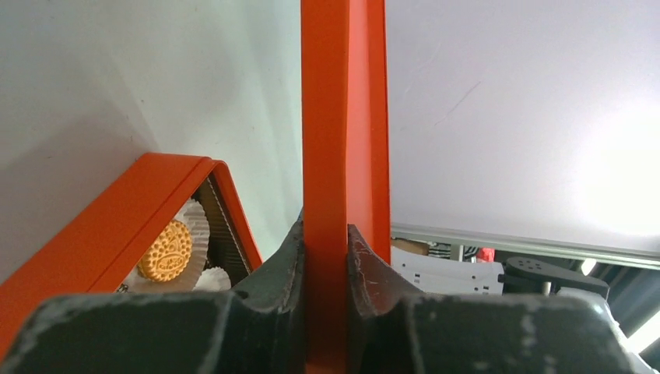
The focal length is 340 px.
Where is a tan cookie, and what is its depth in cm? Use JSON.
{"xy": [161, 265], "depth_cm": 24.9}
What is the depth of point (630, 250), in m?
0.81
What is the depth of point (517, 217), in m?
0.84
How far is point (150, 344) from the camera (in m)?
0.03
